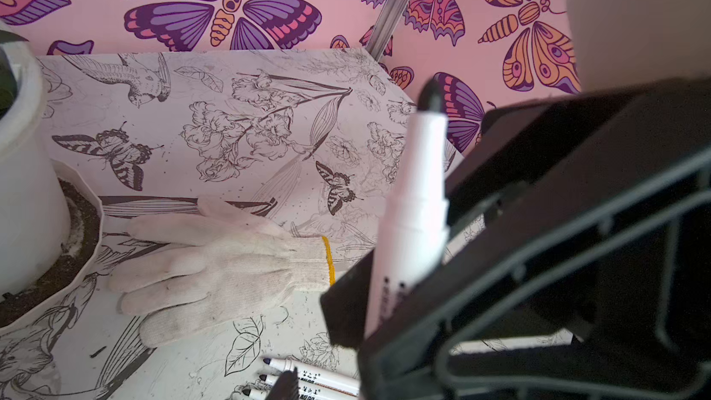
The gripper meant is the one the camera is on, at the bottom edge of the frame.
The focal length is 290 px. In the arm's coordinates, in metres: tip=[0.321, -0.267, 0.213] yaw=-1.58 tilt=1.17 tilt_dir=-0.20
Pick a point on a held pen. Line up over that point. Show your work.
Held pen: pixel (418, 173)
Spot straight below the gripper: (349, 386)
Error right in the image ≈ -0.015 m (measured parallel to the ground, though from here the point appears right of the landing spot)
Error up in the image ≈ 0.021 m
Image right, in the arm's axes = (cos(yaw), sin(yaw)) = (cos(-1.58), sin(-1.58)) = (-0.009, -1.000)
Image up, in the arm's axes = (-sin(yaw), cos(yaw)) = (1.000, -0.009)
Move = error right × image right + error up × image up = -0.015 × (-0.009, -1.000) + 0.021 × (1.000, -0.009) = (0.021, 0.015) m
New position = tip + move = (0.321, -0.267) + (0.021, 0.015) = (0.342, -0.252) m
Distance to move = √(0.021² + 0.015²) = 0.026 m
Already lined up (within 0.02 m)? 0.026 ≥ 0.02, so no
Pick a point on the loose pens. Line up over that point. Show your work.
Loose pens: pixel (324, 395)
Spot straight below the gripper: (349, 386)
Error right in the image ≈ 0.059 m (measured parallel to the ground, though from here the point appears left of the landing spot)
Error up in the image ≈ 0.029 m (measured parallel to the ground, though from here the point appears below the landing spot)
Image right, in the arm's axes = (cos(yaw), sin(yaw)) = (cos(-1.58), sin(-1.58)) = (-0.009, -1.000)
Image up, in the arm's axes = (-sin(yaw), cos(yaw)) = (1.000, -0.009)
Move = error right × image right + error up × image up = 0.059 × (-0.009, -1.000) + 0.029 × (1.000, -0.009) = (0.028, -0.059) m
New position = tip + move = (0.321, -0.267) + (0.028, -0.059) = (0.349, -0.326) m
Distance to move = √(0.028² + (-0.059)²) = 0.065 m
Already lined up (within 0.02 m)? 0.065 ≥ 0.02, so no
